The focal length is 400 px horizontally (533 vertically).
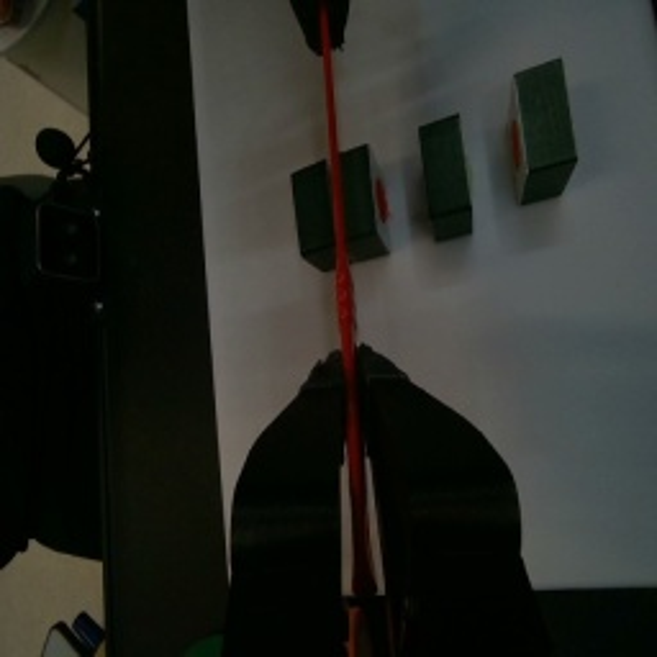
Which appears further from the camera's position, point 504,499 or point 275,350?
point 275,350

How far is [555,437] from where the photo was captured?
0.205 metres

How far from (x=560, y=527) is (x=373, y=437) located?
156 mm

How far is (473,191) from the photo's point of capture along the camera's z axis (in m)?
0.226

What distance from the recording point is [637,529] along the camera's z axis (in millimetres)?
190

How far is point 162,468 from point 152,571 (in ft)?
0.181

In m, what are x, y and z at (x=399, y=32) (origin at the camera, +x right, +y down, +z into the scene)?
(0.042, -0.138, 0.246)

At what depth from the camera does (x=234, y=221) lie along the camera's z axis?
279mm

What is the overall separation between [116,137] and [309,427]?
1.037 ft

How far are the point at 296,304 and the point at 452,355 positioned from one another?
100 millimetres

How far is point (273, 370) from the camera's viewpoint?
0.262 m

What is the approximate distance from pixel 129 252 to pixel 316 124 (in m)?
0.165

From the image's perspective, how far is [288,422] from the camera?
0.093 meters

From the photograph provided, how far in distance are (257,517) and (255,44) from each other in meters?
0.278

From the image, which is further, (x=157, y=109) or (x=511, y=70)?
(x=157, y=109)

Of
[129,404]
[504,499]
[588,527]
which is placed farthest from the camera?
[129,404]

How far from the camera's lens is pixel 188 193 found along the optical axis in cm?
29.4

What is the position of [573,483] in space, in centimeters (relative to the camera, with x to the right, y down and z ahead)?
(12.2, 5.8, 20.1)

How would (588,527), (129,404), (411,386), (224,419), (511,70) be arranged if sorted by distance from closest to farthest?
(411,386) < (588,527) < (511,70) < (224,419) < (129,404)

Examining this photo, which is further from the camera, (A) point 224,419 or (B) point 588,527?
(A) point 224,419

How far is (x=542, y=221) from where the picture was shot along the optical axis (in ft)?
0.697

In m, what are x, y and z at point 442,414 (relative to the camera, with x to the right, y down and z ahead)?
(0.026, 0.015, 0.092)

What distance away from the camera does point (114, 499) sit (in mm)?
300
